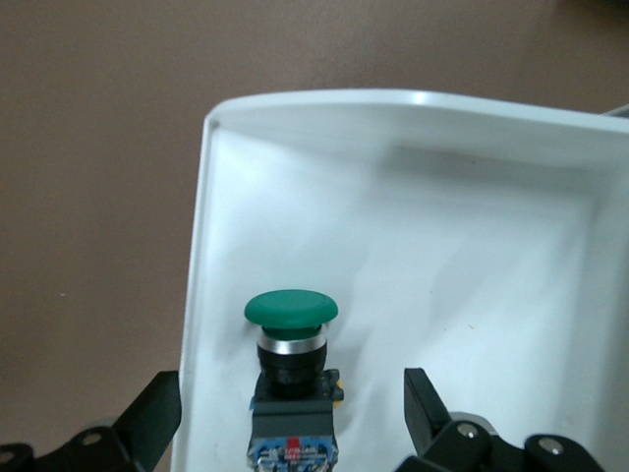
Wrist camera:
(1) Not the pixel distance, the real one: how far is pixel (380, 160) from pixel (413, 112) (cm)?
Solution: 4.1
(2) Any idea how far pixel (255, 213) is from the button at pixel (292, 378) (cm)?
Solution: 8.8
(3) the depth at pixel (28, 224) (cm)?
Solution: 24.4
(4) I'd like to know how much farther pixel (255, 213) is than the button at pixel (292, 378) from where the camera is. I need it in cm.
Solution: 3.4
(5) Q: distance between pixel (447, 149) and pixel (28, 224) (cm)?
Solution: 26.4
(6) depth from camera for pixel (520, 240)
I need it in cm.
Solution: 21.6
